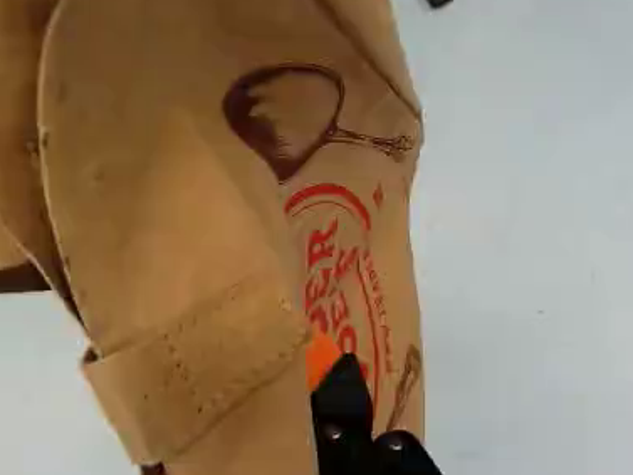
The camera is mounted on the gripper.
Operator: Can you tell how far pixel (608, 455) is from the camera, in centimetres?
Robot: The distance between the lens and pixel (608, 455) is 94.8 cm.
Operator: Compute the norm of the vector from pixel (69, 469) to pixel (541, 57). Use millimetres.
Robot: The distance separating pixel (69, 469) and pixel (541, 57) is roughly 1775 mm.
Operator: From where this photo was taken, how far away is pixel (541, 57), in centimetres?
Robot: Pixel (541, 57) has a depth from the camera of 110.2 cm.
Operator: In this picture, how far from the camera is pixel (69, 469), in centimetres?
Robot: The distance between the lens and pixel (69, 469) is 113.8 cm.
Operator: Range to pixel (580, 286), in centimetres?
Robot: The depth of pixel (580, 286) is 101.1 cm.
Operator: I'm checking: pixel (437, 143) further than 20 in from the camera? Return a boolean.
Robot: True
